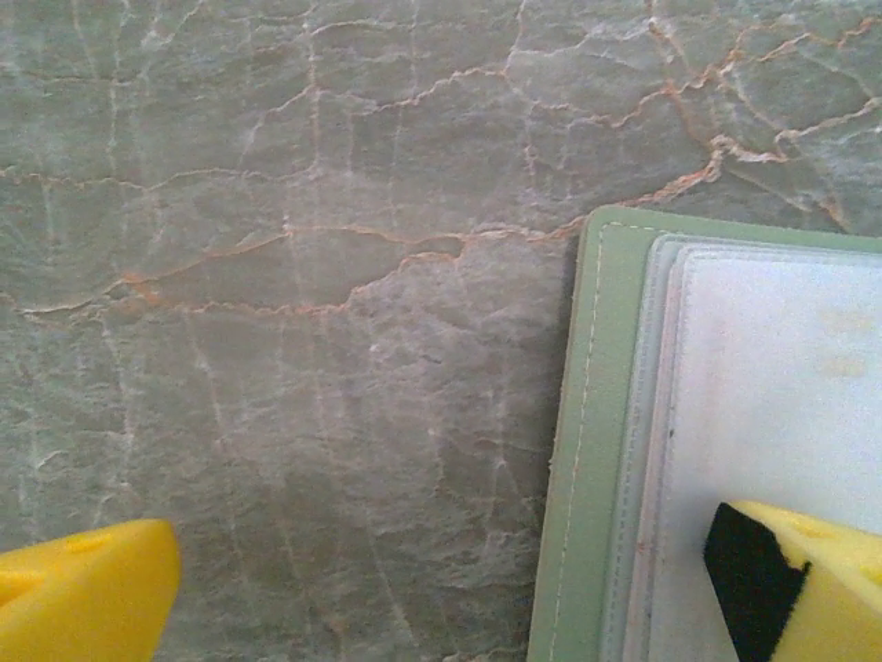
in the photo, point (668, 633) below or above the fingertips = below
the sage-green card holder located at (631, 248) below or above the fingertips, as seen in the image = above
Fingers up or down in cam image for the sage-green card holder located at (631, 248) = up
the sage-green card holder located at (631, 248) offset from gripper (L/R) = 3 centimetres to the right
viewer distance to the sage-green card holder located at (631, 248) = 10 centimetres
